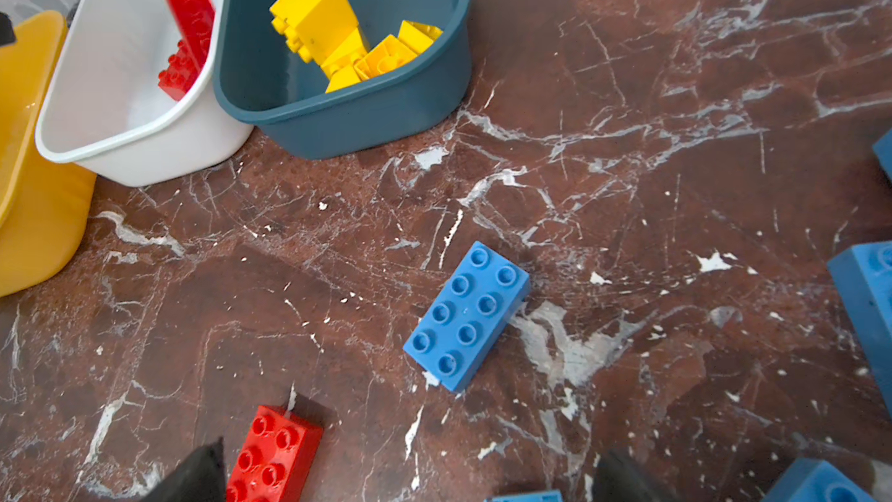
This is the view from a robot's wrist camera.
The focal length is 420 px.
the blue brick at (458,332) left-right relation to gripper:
right
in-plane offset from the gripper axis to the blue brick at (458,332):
right 2.8 cm, down 4.2 cm
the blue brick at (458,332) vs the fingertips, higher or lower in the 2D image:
higher
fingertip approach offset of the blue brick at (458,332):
9.3 cm
